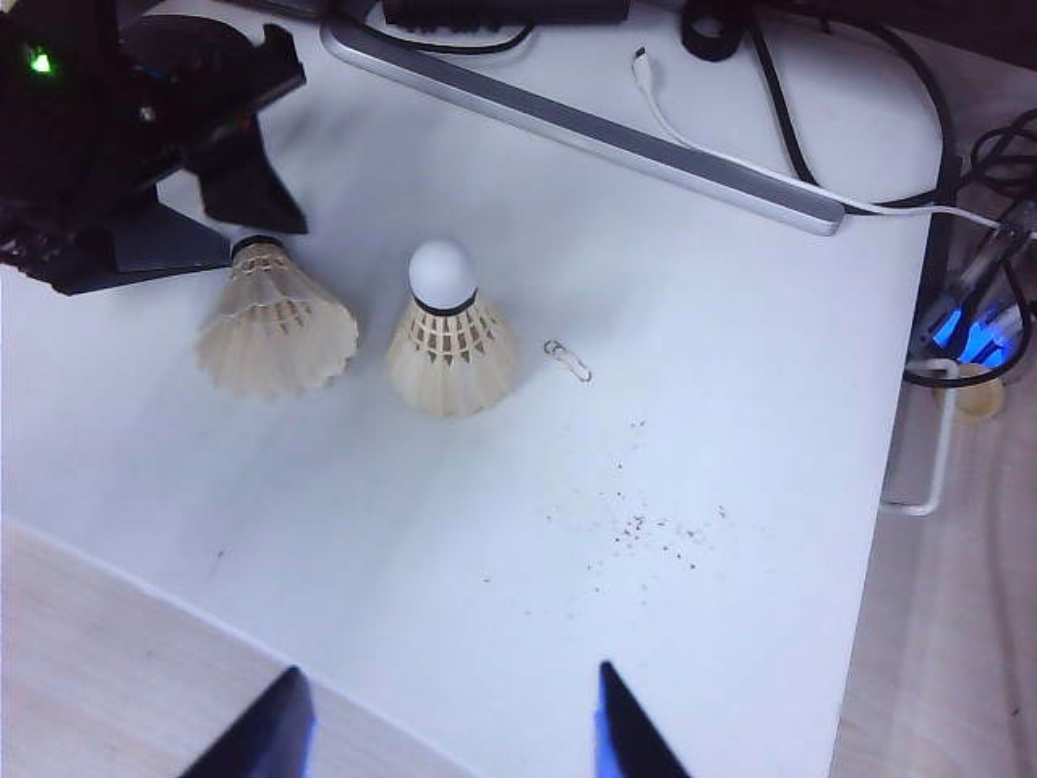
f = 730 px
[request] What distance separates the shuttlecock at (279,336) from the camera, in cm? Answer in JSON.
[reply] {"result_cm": 33.6}
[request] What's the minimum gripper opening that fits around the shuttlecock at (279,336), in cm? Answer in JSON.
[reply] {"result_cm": 6.0}
